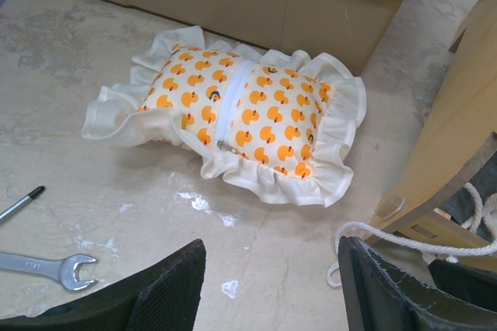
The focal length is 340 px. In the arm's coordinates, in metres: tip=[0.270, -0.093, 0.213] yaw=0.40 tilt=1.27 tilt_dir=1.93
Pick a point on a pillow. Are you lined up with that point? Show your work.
Pillow: at (264, 112)
Going straight down, the gripper lands at: (256, 295)
Offset right in the image ≈ -0.004 m
Offset up in the image ≈ 0.163 m
Image right, in the arm's axes = (cos(yaw), sin(yaw)) = (cos(0.40), sin(0.40)) = (0.921, 0.389)
Image up, in the arm's axes = (-sin(yaw), cos(yaw)) = (-0.389, 0.921)
Move = offset right × image right + offset up × image up = -0.004 × (0.921, 0.389) + 0.163 × (-0.389, 0.921) = (-0.067, 0.149) m
Goal = tip + move = (0.270, -0.093) + (-0.067, 0.149) = (0.203, 0.056) m
Distance to move = √((-0.067)² + 0.149²) = 0.163 m
Lined up (within 0.02 m)? 0.163 ≥ 0.02, so no
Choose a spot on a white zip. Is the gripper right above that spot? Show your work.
White zip: at (242, 73)
Going straight down, the gripper lands at: (256, 295)
Offset right in the image ≈ -0.027 m
Offset up in the image ≈ 0.208 m
Image right, in the arm's axes = (cos(yaw), sin(yaw)) = (cos(0.40), sin(0.40)) = (0.921, 0.389)
Image up, in the arm's axes = (-sin(yaw), cos(yaw)) = (-0.389, 0.921)
Move = offset right × image right + offset up × image up = -0.027 × (0.921, 0.389) + 0.208 × (-0.389, 0.921) = (-0.106, 0.181) m
Goal = tip + move = (0.270, -0.093) + (-0.106, 0.181) = (0.164, 0.088) m
Distance to move = √((-0.106)² + 0.181²) = 0.210 m
Lined up (within 0.02 m)? 0.210 ≥ 0.02, so no
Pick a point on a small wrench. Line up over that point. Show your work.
Small wrench: at (59, 270)
Going straight down, the gripper lands at: (256, 295)
Offset right in the image ≈ -0.180 m
Offset up in the image ≈ 0.016 m
Image right, in the arm's axes = (cos(yaw), sin(yaw)) = (cos(0.40), sin(0.40)) = (0.921, 0.389)
Image up, in the arm's axes = (-sin(yaw), cos(yaw)) = (-0.389, 0.921)
Move = offset right × image right + offset up × image up = -0.180 × (0.921, 0.389) + 0.016 × (-0.389, 0.921) = (-0.172, -0.055) m
Goal = tip + move = (0.270, -0.093) + (-0.172, -0.055) = (0.098, -0.148) m
Distance to move = √((-0.172)² + (-0.055)²) = 0.181 m
Lined up already (within 0.02 m)? 0.181 ≥ 0.02, so no
